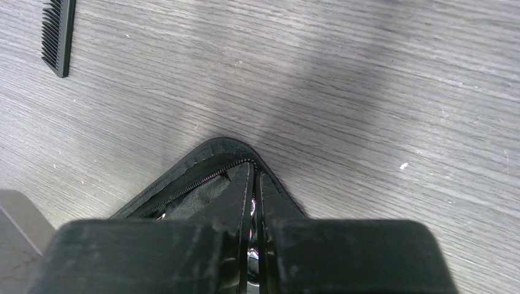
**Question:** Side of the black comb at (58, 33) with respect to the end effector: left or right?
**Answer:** left

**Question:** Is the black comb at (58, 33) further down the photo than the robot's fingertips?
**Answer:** no

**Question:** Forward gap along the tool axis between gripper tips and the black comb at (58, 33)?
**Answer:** about 3.3 inches

